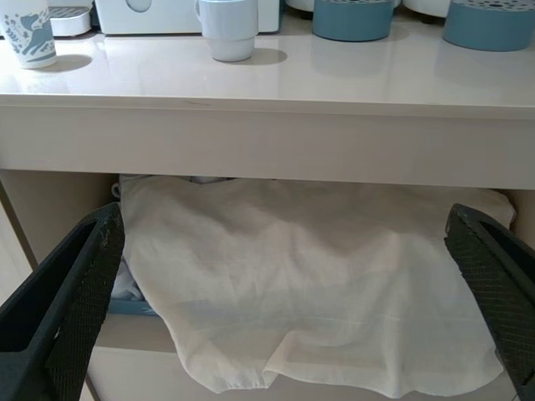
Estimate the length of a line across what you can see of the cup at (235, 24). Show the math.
True span ≈ 7.2 cm
Edges: (201, 26), (258, 24)
Span in pixels = √((258 - 201)² + (26 - 24)²) = 57 px
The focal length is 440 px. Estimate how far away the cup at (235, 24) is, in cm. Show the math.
Distance = focal length × true span / span in pixels = 440 × 7.2 / 57 = 55.6 cm
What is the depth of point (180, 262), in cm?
79.5
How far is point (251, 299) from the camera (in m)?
0.795
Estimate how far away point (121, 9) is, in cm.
65.8
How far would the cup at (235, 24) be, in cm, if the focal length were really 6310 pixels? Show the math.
Distance = focal length × true span / span in pixels = 6310 × 7.2 / 57 = 797.1 cm
